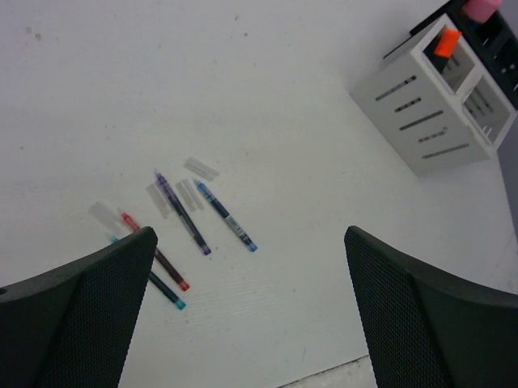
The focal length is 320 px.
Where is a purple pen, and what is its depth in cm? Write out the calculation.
Location: (164, 185)
Edge pixels: (154, 171), (207, 254)
Size in the image = √((207 − 154)² + (254 − 171)²) = 98 px
Physical size ≈ 12.0 cm
Depth = focal length × physical size ÷ size in the image = 320 × 12.0 ÷ 98 = 39.2 cm
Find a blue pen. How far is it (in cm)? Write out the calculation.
Location: (202, 187)
Edge pixels: (195, 179), (254, 250)
Size in the image = √((254 − 195)² + (250 − 179)²) = 92 px
Physical size ≈ 11.8 cm
Depth = focal length × physical size ÷ size in the image = 320 × 11.8 ÷ 92 = 41.0 cm
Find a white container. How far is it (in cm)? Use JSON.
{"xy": [445, 120], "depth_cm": 43.7}
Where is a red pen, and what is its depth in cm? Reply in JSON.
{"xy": [128, 220], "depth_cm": 36.0}
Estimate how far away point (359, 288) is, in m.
0.130
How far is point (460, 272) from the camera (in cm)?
55.6
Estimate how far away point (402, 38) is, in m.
0.592
